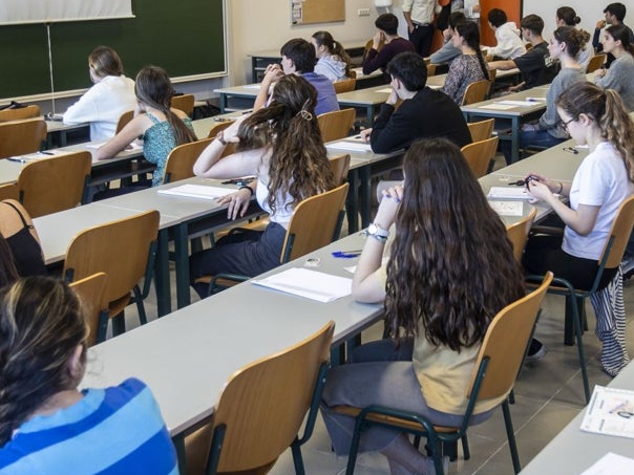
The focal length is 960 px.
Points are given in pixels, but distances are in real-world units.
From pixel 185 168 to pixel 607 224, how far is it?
7.21 feet

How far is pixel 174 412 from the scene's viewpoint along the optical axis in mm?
2168

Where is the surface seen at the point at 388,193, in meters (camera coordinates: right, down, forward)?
(0.22, -0.13, 2.92)

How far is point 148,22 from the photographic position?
32.1 feet

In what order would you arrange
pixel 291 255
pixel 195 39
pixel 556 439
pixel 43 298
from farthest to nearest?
pixel 195 39
pixel 291 255
pixel 556 439
pixel 43 298

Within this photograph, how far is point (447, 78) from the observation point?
804cm

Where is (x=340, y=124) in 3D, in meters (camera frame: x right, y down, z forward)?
(0.16, -0.77, 6.47)

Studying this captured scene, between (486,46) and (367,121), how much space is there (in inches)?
254

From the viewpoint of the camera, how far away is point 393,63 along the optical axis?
5.22m

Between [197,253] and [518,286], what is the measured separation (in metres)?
1.93

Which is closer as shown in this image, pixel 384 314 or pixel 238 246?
pixel 384 314

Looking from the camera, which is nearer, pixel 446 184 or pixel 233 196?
pixel 446 184

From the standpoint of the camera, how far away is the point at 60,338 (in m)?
1.65

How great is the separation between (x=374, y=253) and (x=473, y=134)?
3.10 meters

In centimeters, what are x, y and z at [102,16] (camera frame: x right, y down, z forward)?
(-209, -216, 922)

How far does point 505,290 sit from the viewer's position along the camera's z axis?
269cm

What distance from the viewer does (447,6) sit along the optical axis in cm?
1306

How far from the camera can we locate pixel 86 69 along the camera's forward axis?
30.3 feet

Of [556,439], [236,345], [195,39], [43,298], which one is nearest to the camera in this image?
[43,298]

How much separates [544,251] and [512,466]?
1125mm

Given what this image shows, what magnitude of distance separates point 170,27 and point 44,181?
5.69m

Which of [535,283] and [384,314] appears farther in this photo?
[535,283]

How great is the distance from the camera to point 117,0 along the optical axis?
30.6 ft
